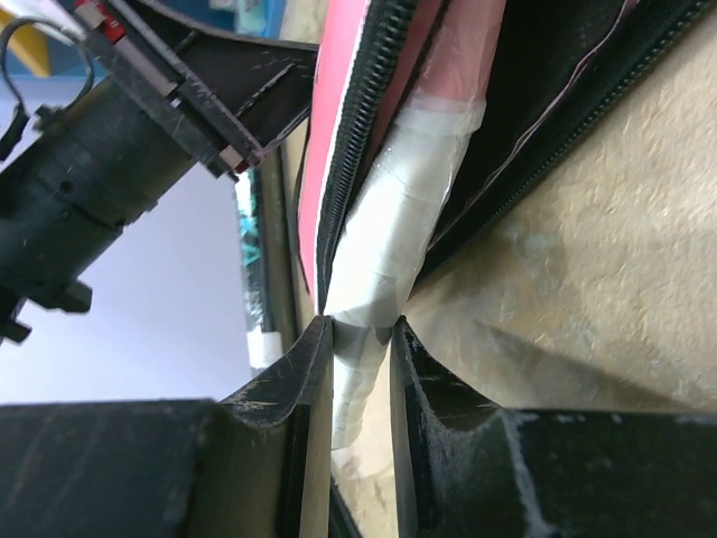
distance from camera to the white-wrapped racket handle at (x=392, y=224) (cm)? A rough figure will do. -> Approx. 11 centimetres.
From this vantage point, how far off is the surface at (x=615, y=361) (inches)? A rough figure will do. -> Approx. 4 inches.
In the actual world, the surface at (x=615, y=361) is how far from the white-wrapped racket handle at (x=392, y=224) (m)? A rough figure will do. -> Approx. 0.06 metres.
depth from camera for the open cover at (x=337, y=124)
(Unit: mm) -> Approx. 96 millimetres.
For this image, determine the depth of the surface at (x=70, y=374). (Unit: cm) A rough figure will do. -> Approx. 62 centimetres.
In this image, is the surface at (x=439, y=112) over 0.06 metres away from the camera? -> Yes.
